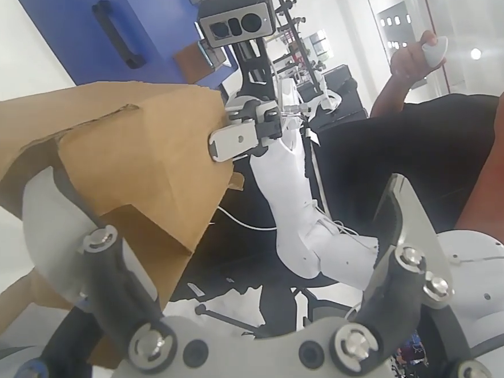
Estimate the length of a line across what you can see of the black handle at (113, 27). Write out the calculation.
Actual size ≈ 14.5 cm
Opposite edges: (98, 2), (137, 68)
Size in the image = √((137 - 98)² + (68 - 2)²) = 77 px
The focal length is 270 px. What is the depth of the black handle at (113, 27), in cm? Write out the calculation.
Depth = focal length × actual size / size in the image = 270 × 14.5 / 77 = 50.8 cm
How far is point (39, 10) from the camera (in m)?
0.537
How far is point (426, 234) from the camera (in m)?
0.092
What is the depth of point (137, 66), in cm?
57.4
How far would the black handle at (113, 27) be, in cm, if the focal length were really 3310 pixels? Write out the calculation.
Depth = focal length × actual size / size in the image = 3310 × 14.5 / 77 = 623.3 cm
